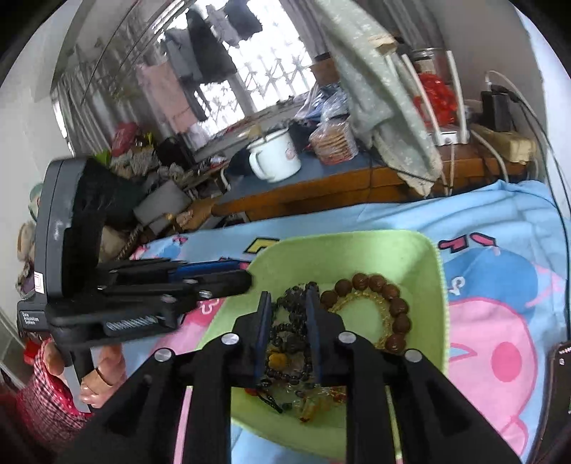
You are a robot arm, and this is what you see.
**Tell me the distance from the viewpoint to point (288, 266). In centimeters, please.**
around 23.3 cm

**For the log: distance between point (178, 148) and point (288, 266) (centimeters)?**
around 223.9 cm

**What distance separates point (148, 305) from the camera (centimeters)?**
around 9.2 cm

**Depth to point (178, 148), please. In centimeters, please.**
around 189.4 cm

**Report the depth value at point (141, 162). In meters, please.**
around 1.899 m

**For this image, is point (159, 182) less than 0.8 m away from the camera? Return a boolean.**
false

